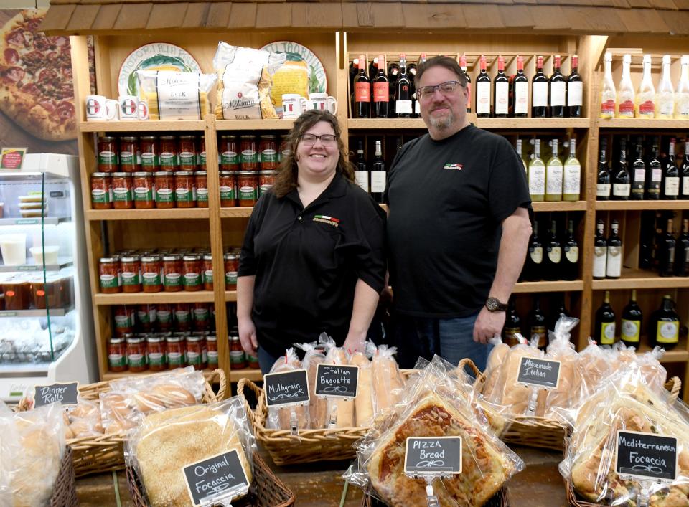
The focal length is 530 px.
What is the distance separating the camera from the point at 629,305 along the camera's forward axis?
10.5 feet

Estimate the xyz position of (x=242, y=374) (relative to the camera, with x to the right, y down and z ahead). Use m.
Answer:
(-0.55, 0.65, 2.86)

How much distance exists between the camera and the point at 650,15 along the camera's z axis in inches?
101

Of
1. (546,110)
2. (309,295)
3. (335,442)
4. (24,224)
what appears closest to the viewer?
(335,442)

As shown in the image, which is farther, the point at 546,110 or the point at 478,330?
the point at 546,110

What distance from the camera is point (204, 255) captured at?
110 inches

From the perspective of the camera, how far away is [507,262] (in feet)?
6.20

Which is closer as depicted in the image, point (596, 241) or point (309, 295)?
point (309, 295)

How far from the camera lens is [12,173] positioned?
237cm

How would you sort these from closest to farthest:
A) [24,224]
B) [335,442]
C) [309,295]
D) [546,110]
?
1. [335,442]
2. [309,295]
3. [24,224]
4. [546,110]

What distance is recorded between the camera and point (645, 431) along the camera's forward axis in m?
0.96

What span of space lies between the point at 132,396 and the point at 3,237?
62.7 inches

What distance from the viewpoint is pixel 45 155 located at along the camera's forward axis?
2.42 metres

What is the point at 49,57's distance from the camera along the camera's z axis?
315 cm

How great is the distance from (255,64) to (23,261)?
4.69 ft

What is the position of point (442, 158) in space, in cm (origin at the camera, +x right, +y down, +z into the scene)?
(36, -35, 196)

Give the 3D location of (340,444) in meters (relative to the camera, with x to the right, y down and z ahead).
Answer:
(-0.01, 0.42, 1.16)

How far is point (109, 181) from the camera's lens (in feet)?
8.82

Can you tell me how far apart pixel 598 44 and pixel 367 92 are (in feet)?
3.90

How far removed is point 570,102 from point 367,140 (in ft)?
3.57

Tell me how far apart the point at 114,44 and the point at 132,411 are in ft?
7.79

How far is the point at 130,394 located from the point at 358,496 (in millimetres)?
595

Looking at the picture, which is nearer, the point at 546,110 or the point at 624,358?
the point at 624,358
